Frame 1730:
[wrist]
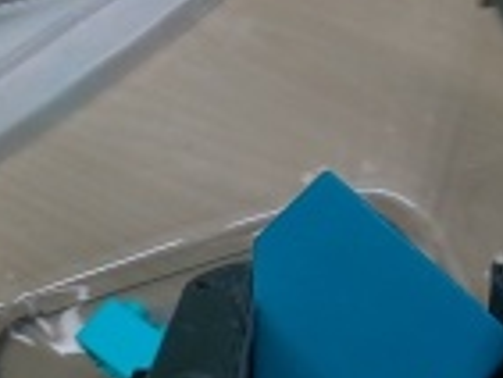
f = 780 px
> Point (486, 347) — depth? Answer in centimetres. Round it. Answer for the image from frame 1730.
about 9 cm
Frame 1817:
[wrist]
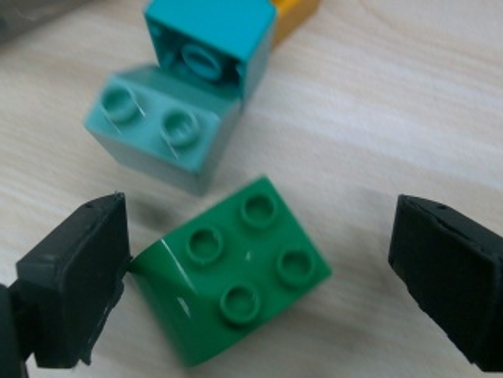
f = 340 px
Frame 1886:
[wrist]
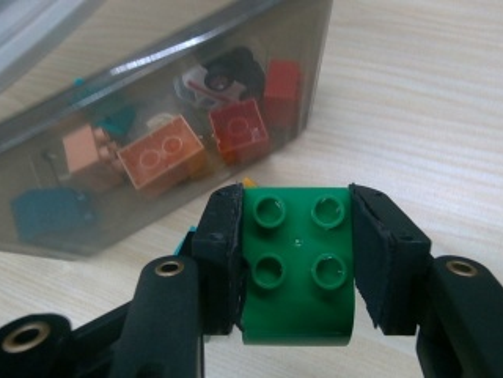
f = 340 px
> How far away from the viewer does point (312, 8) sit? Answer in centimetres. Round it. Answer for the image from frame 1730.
about 26 cm
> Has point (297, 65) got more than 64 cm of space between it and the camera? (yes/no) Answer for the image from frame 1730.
no
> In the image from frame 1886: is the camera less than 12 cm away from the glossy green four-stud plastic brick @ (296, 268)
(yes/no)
yes
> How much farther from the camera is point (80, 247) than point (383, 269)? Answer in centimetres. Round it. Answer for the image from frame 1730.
about 23 cm
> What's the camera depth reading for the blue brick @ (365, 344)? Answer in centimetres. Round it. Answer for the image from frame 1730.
about 9 cm
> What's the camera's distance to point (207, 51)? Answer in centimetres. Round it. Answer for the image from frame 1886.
about 11 cm
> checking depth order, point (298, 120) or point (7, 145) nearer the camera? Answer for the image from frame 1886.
point (7, 145)
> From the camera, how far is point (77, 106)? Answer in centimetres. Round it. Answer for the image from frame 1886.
about 11 cm
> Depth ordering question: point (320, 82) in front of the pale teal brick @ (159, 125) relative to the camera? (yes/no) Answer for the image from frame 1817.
no
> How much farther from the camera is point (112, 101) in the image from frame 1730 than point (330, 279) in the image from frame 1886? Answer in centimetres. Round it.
17 cm
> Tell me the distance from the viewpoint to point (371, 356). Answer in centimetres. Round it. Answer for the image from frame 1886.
about 18 cm
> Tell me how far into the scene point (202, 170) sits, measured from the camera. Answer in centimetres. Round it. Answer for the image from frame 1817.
about 9 cm
